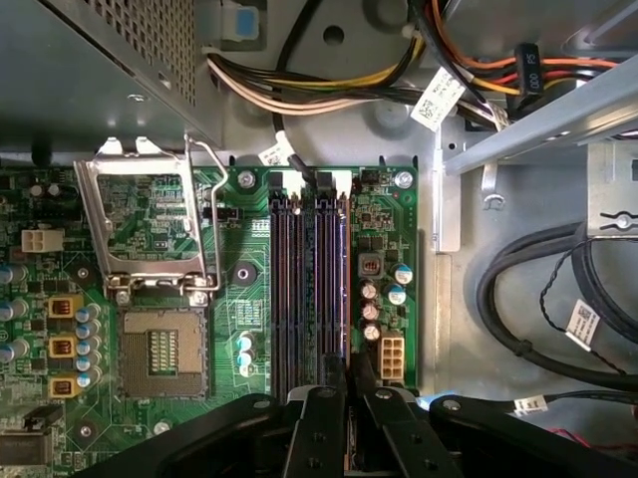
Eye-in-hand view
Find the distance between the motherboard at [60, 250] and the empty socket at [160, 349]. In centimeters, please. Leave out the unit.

6.5

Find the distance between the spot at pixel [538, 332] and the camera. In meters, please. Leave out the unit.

0.195

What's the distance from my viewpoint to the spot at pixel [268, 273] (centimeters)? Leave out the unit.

18.1

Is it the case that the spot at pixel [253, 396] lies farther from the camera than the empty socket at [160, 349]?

nope

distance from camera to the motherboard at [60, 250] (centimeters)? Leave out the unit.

17.9

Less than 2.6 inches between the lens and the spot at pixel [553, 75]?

nope

